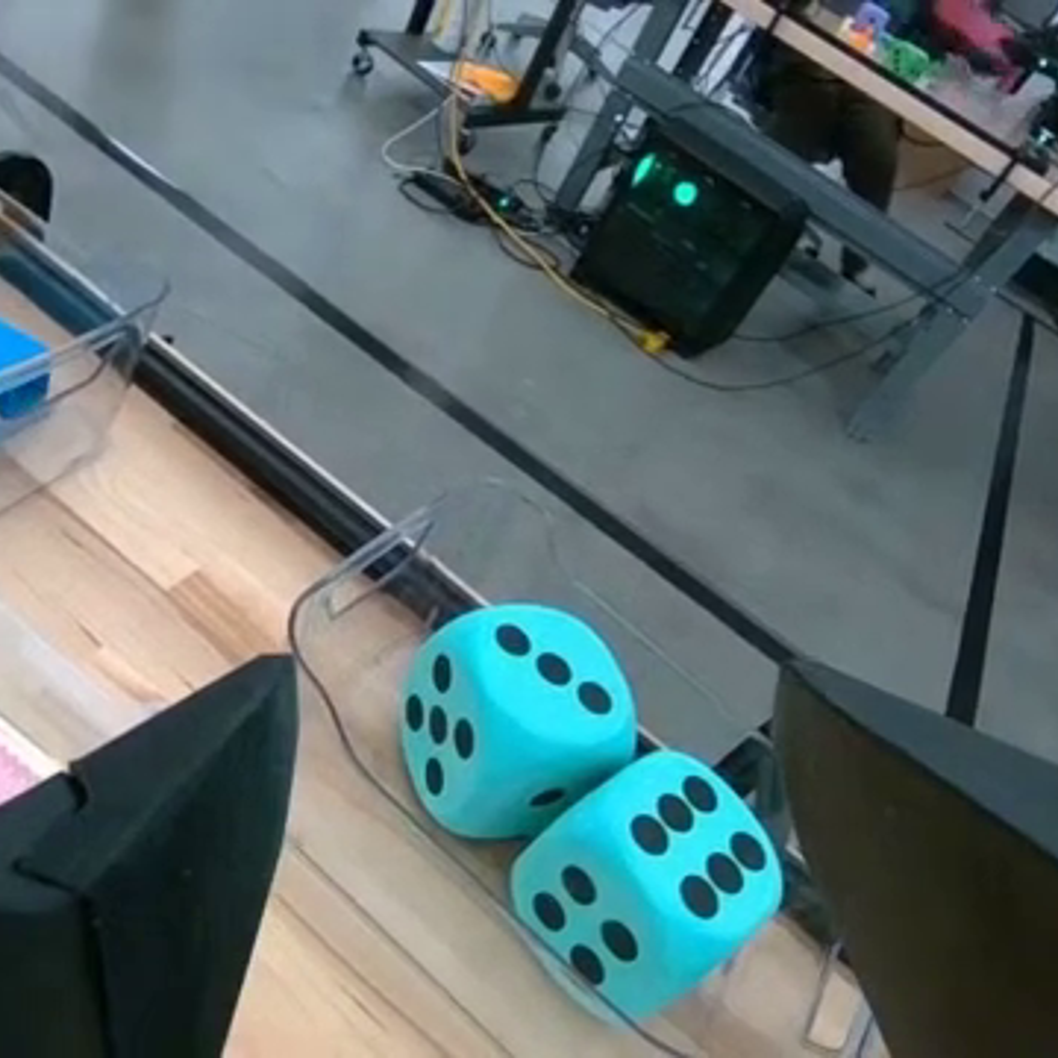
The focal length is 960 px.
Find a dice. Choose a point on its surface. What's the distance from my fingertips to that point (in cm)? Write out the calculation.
Where the fingertips would meet: pixel (541, 695), depth ≈ 10.9 cm
Dice: pixel (518, 739), depth ≈ 39.2 cm
Forward = object depth − fingertip depth = 39.2 − 10.9 = 28.3 cm
Right of the fingertips ≈ 1.8 cm
Down from the fingertips ≈ 6.6 cm
Straight-line distance = √(forward² + right² + down²) = √(28.3² + 1.8² + 6.6²) = 29.1 cm
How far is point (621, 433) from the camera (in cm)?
245.6
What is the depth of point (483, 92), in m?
3.269
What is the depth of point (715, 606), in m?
2.109
